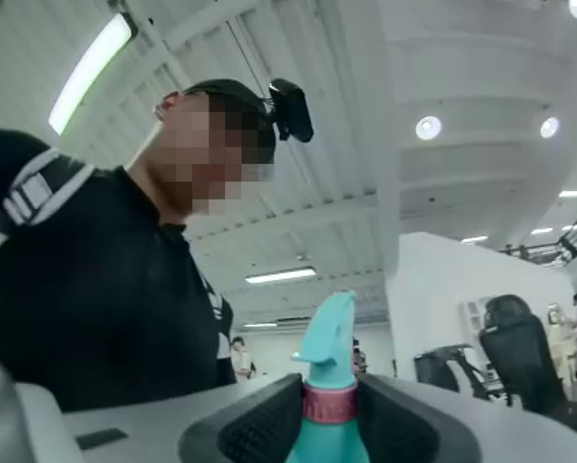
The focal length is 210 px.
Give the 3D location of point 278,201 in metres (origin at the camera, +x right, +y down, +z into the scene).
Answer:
(-0.109, -0.338, 2.367)

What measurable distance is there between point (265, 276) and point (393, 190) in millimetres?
2201

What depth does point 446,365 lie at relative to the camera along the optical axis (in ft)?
4.915

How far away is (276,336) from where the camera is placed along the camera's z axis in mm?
6426

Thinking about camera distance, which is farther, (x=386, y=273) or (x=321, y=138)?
(x=386, y=273)

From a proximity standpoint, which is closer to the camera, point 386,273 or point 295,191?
point 295,191

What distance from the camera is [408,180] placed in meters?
4.596

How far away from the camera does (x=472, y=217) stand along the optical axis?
14.609 feet

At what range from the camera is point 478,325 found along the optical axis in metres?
2.267

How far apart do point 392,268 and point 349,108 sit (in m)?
2.456

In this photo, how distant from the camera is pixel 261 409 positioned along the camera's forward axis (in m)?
0.062

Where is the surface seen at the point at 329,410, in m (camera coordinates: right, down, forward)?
(0.017, 0.089, 0.078)

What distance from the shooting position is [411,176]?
4.493 meters

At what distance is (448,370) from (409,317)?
1.300 metres

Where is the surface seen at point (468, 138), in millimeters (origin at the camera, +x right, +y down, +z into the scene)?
(3791, -2287, 3444)

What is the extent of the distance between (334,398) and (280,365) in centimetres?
709.4

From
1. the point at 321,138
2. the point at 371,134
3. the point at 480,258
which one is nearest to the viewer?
the point at 371,134

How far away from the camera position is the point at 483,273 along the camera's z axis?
108.77 inches

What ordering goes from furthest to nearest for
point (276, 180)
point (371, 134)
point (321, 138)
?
point (276, 180) > point (321, 138) > point (371, 134)

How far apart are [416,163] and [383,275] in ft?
9.349

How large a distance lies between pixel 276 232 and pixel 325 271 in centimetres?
151.8

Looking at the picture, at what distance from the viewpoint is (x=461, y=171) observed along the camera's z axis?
3.983 m
